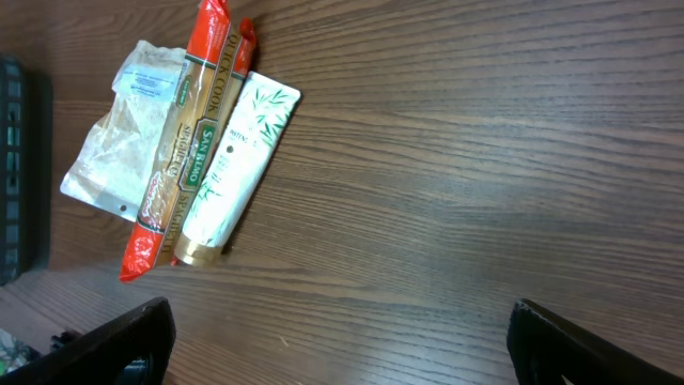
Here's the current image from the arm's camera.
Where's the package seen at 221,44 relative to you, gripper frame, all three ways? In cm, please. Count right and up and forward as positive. -11.5, +6.2, +29.0
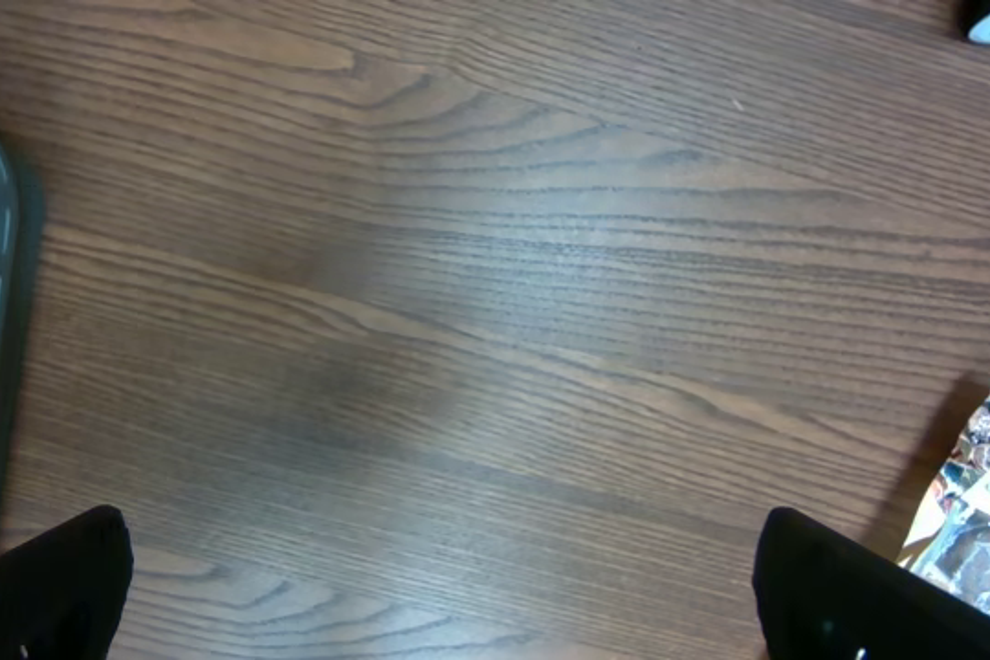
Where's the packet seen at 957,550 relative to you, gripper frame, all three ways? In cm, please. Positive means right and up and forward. +30.5, -19.3, +18.2
